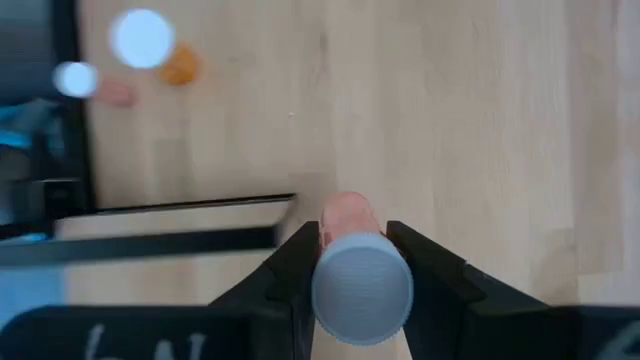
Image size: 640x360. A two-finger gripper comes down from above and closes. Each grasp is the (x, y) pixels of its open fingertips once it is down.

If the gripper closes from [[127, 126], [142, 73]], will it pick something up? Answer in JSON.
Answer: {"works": false, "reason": "misses"}

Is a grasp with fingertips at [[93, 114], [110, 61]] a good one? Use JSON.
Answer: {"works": true}

